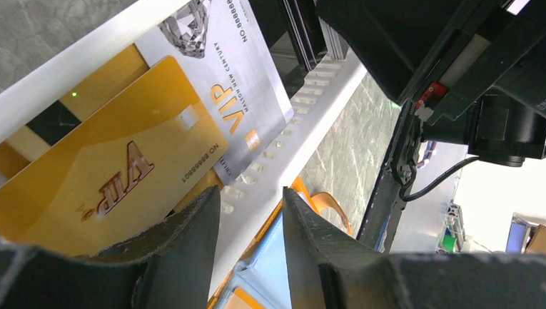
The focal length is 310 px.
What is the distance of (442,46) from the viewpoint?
0.129m

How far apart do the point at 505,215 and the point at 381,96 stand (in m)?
2.342

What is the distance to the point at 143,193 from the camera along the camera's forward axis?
124 mm

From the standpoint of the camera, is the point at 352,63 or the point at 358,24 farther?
the point at 352,63

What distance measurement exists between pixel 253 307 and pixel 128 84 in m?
0.169

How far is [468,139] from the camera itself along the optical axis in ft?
1.303

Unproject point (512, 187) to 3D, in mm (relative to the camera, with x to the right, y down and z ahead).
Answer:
(1287, 177, 1685)

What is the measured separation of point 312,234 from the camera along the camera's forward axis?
3.46 inches

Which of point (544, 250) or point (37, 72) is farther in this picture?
point (544, 250)

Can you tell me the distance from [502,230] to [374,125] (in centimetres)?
234.0

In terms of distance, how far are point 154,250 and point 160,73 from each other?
2.97 inches

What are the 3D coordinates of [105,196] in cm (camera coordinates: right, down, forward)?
(-6.3, 1.6, 11.3)

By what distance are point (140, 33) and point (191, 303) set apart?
0.094 m

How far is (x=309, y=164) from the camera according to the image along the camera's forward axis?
255 mm

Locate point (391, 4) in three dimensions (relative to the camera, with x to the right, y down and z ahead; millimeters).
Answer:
(56, -71, 148)

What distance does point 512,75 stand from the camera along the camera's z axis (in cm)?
12.2

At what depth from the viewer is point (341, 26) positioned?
0.577ft

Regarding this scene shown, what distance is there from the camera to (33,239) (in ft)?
0.318

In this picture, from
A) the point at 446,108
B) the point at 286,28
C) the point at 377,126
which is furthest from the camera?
the point at 377,126

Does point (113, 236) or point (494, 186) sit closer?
point (113, 236)

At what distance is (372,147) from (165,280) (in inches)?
12.51

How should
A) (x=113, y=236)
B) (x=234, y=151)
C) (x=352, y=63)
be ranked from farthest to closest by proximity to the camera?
(x=352, y=63) → (x=234, y=151) → (x=113, y=236)

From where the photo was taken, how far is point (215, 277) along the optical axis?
133mm
